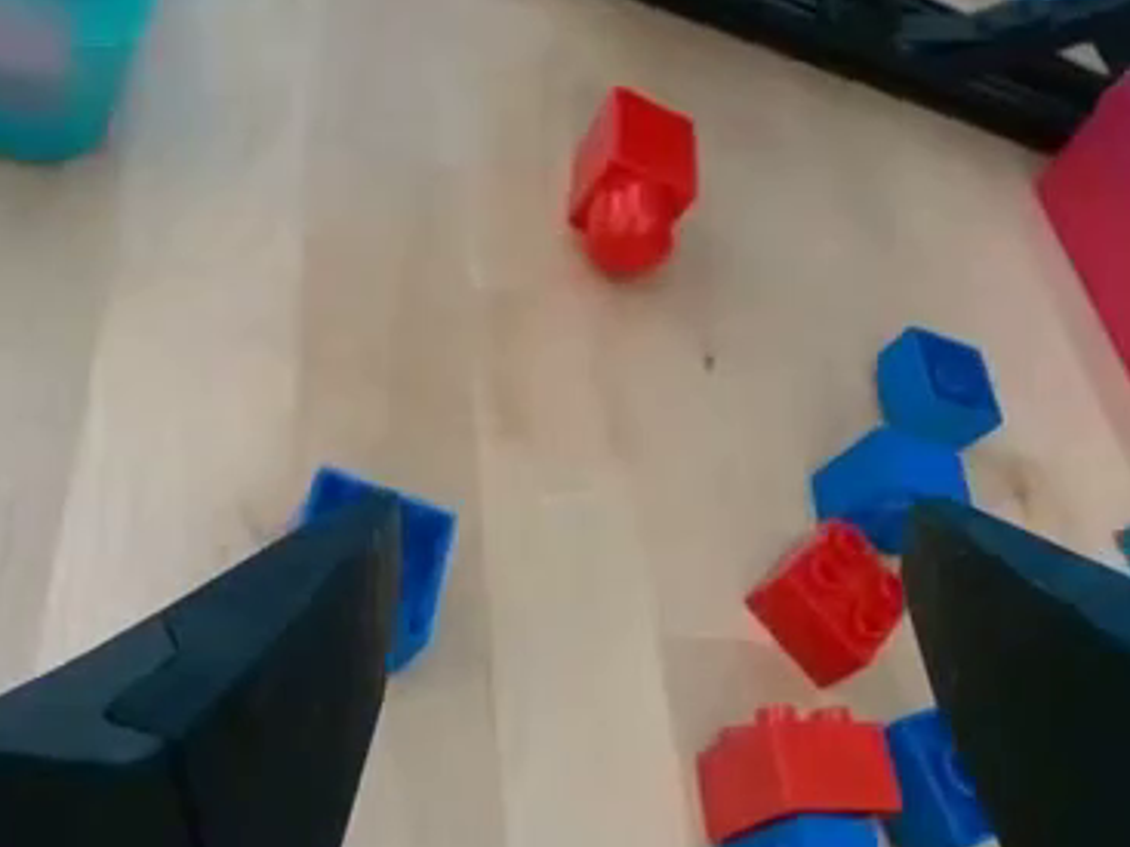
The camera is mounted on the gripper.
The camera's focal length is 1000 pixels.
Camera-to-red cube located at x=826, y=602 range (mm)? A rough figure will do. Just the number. 258
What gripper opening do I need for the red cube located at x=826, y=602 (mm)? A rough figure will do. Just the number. 37
